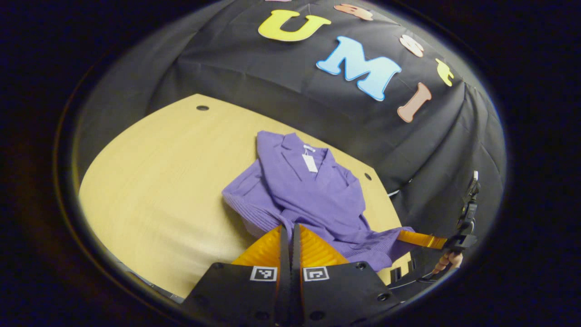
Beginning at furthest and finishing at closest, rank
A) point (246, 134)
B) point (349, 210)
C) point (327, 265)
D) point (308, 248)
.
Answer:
point (246, 134) > point (349, 210) > point (308, 248) > point (327, 265)

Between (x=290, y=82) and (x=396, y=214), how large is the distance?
984 mm

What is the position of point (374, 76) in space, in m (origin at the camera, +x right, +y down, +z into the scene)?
(0.468, -0.562, 0.551)

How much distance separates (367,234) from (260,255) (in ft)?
1.246

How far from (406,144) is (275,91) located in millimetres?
977

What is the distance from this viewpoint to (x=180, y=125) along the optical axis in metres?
0.410

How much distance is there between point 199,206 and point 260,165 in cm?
22.0

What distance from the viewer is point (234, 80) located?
0.639 m

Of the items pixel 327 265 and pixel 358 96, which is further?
pixel 358 96

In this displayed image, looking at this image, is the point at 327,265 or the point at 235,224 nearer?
the point at 327,265

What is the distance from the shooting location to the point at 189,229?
0.214m

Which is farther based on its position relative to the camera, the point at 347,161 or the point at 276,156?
the point at 347,161

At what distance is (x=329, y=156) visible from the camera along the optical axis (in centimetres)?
65.1

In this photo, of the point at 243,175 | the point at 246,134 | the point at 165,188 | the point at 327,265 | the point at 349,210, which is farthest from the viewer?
the point at 246,134

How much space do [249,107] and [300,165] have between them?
0.523 meters

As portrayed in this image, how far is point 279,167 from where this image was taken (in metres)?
0.434

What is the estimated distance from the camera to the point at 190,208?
0.249 meters

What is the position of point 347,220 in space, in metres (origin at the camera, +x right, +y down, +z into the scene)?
(0.174, 0.186, 0.387)

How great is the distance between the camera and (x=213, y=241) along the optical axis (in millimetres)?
224

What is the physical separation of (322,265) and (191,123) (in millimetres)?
602

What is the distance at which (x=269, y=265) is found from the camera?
7.3 centimetres

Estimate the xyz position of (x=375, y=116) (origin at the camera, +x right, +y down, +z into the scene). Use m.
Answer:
(0.508, -0.340, 0.707)

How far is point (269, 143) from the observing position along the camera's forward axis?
508 millimetres
